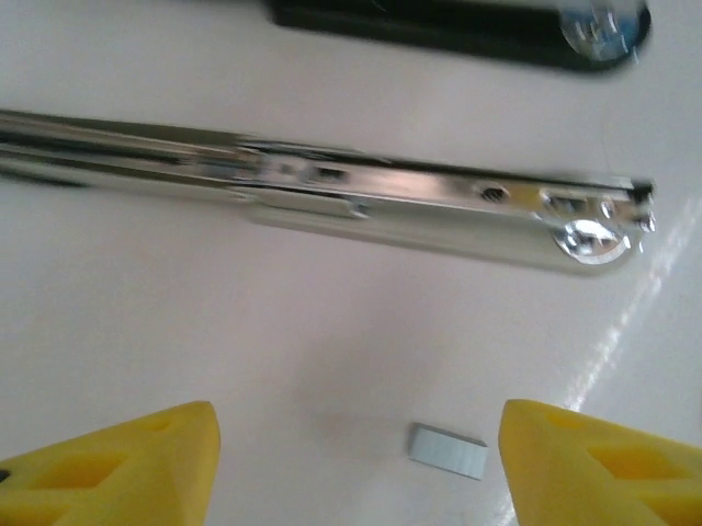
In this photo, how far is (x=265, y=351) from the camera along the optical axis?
174 mm

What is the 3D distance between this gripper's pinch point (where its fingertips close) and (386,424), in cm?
7.9

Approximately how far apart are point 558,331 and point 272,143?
127 millimetres

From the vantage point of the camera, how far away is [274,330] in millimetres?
174

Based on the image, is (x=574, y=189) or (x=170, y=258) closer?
(x=574, y=189)

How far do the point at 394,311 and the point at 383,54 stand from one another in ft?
0.352

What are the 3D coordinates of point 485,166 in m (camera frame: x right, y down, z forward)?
(0.053, -0.038, 0.172)

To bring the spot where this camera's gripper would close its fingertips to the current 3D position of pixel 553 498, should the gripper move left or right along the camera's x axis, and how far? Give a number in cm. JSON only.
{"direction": "right", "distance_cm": 3.2}

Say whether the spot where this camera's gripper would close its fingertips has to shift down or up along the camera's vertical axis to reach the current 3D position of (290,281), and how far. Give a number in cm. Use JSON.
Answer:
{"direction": "up", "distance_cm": 2.7}

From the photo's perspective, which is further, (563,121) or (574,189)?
(563,121)

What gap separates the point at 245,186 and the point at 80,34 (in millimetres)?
125

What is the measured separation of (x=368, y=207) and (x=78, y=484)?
4.69 inches

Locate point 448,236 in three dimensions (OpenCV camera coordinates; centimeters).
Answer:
(3.8, -1.0, 17.0)

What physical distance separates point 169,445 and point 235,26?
179 millimetres

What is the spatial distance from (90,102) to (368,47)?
0.415 feet

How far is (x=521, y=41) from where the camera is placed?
16.8 cm

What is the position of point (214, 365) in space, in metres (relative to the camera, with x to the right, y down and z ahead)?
(-0.056, 0.042, 0.176)

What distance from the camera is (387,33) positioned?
177 mm

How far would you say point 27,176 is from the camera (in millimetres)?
191

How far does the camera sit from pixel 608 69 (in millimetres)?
168

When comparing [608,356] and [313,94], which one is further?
[313,94]

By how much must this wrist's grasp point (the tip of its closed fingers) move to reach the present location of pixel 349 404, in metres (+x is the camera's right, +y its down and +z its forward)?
(-0.002, 0.021, 0.075)

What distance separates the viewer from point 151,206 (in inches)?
7.27

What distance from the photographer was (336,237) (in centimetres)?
17.5

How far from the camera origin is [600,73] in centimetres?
17.0
